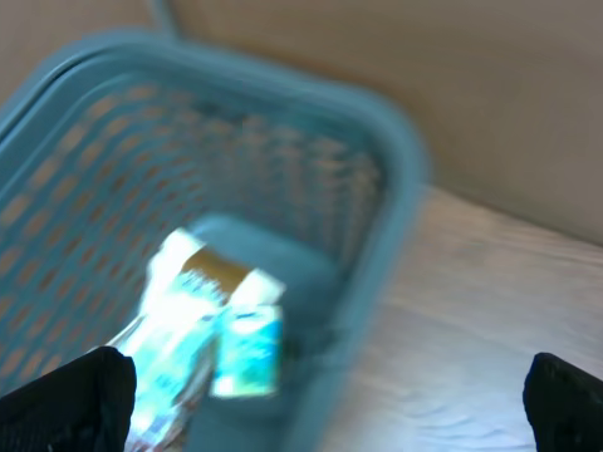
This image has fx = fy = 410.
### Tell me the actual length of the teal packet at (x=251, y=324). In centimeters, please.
About 7.5 centimeters

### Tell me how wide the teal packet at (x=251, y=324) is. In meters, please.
About 0.053 meters

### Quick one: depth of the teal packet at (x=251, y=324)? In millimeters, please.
About 357 millimeters

